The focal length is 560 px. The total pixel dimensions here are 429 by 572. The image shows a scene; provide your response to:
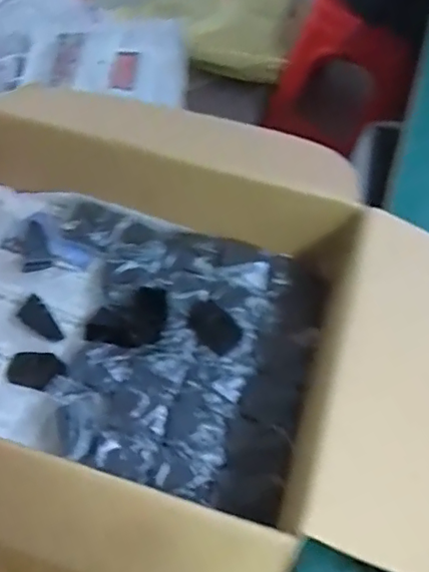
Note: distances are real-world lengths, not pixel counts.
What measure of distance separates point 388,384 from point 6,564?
1.434ft

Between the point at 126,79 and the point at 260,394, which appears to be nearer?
the point at 260,394

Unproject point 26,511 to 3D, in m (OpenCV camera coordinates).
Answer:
(-0.179, 0.214, 0.518)

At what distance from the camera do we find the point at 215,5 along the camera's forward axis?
1.643 metres

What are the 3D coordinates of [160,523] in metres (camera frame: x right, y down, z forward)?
(-0.048, 0.206, 0.487)

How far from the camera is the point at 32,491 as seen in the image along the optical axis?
1.659 feet

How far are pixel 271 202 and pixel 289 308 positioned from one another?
0.132m

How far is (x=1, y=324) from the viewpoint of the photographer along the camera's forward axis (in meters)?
0.722

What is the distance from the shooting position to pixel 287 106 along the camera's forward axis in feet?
4.793

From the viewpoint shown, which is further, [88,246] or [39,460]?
[88,246]

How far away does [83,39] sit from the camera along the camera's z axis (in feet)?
4.045

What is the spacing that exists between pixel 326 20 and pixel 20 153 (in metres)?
0.965

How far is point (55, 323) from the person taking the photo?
0.726 m

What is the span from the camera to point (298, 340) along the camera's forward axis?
69.0 centimetres

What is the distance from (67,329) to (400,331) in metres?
0.405

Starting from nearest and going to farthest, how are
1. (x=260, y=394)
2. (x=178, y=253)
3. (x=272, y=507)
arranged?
(x=272, y=507) < (x=260, y=394) < (x=178, y=253)

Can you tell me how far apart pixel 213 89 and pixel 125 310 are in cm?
117.0

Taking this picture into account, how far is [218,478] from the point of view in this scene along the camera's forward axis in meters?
0.612

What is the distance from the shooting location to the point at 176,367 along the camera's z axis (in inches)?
26.50

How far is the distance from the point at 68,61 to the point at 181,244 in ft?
2.299

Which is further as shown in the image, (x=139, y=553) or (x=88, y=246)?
(x=88, y=246)

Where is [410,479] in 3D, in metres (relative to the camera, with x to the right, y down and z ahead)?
(0.194, 0.194, 0.591)

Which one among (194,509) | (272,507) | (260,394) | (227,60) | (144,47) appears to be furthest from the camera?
(227,60)
